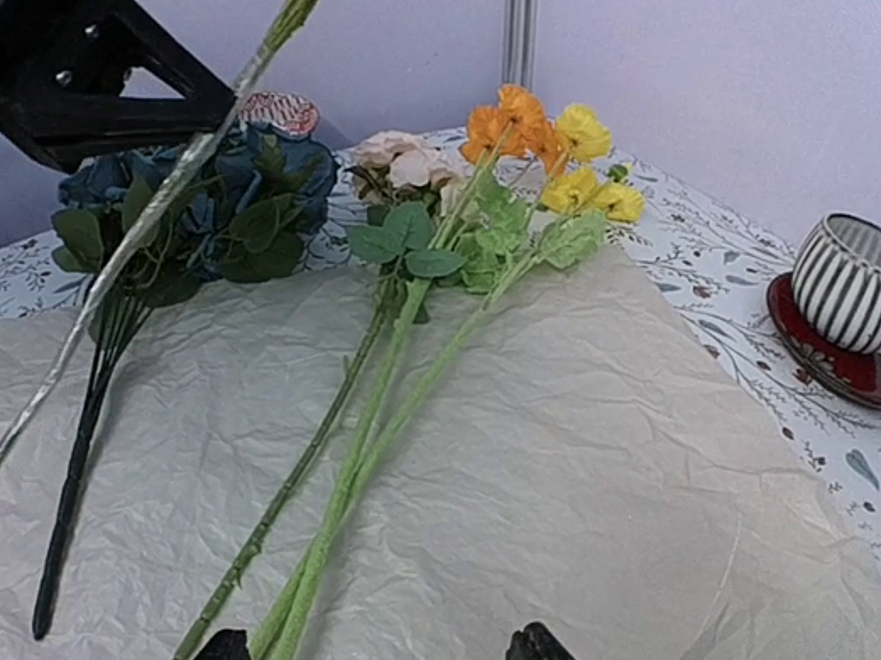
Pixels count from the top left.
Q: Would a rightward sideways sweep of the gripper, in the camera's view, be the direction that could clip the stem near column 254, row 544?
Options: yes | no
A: no
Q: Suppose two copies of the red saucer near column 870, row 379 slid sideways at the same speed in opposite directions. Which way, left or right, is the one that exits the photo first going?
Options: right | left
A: right
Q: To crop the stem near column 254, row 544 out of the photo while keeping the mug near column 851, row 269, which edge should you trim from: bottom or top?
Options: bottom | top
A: bottom
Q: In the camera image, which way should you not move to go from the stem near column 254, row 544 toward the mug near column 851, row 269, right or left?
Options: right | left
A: left
